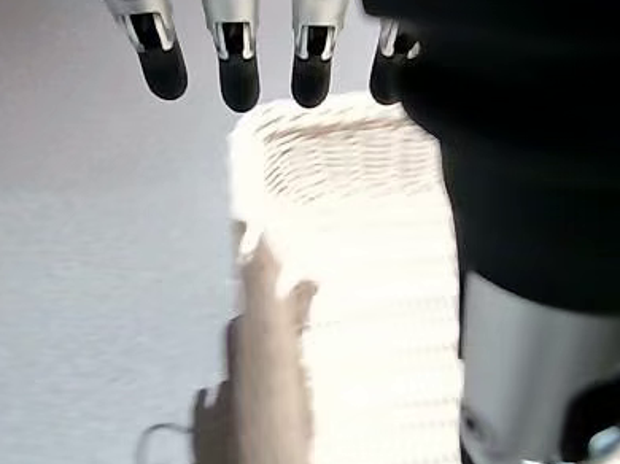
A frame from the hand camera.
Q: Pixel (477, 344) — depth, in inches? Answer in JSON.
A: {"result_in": 3.3}
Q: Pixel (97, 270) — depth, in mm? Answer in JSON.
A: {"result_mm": 324}
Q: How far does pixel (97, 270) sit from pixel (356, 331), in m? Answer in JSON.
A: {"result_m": 0.177}
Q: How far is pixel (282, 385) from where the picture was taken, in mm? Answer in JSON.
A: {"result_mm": 228}
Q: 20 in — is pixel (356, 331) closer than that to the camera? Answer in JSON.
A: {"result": true}
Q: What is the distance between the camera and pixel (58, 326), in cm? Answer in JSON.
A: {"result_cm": 29.8}
